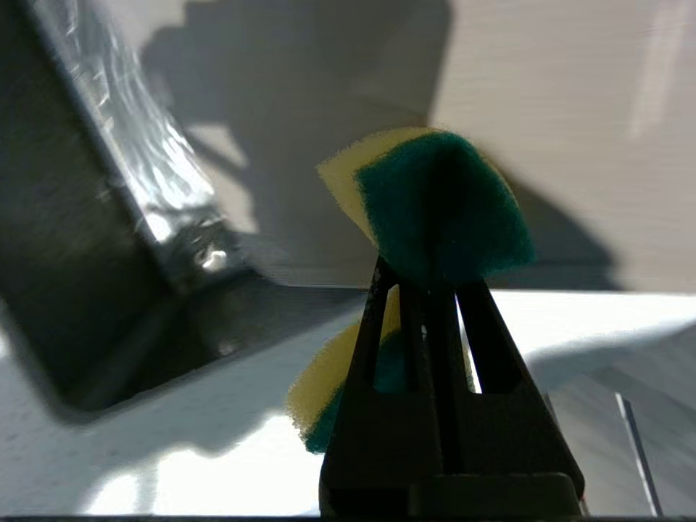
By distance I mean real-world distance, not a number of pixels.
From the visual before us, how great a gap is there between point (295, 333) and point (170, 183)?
0.833 ft

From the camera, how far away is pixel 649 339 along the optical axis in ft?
0.89

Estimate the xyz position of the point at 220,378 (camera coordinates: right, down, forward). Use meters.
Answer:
(-0.068, 0.063, 0.254)

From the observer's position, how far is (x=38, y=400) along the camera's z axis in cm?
24.7

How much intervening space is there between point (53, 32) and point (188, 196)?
17.3 cm

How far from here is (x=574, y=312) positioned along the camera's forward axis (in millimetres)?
269

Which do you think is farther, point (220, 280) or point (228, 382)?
point (220, 280)

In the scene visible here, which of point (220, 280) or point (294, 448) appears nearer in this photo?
point (294, 448)

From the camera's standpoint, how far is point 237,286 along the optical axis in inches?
16.83

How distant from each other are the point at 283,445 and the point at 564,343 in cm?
17.4

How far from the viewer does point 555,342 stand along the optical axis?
0.27 metres

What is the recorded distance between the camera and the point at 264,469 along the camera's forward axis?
26.4 cm

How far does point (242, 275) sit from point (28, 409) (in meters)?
0.22

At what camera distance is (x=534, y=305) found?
0.27 meters

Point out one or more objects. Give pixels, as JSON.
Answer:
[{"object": "sponge", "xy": [435, 207]}]

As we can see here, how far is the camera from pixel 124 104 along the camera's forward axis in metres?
0.43

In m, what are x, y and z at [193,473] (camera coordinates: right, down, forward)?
(-0.085, 0.116, 0.260)
